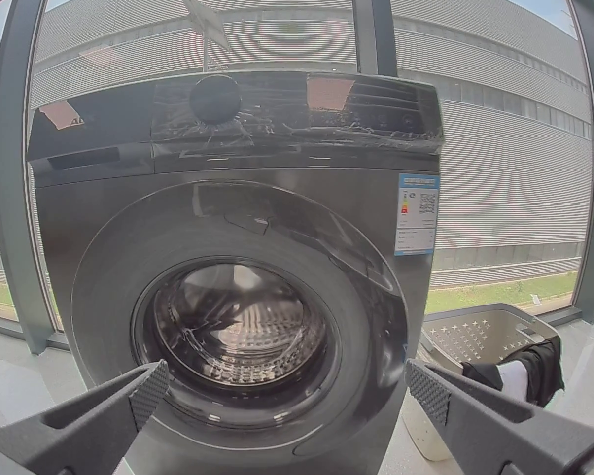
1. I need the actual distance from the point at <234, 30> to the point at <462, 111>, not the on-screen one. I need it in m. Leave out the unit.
0.971
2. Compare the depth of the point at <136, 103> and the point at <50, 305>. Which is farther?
point at <50, 305>
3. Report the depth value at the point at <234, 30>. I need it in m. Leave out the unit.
0.802
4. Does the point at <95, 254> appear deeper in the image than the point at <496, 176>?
No.
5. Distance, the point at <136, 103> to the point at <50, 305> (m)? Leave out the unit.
1.271
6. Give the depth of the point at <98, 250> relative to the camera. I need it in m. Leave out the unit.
0.266
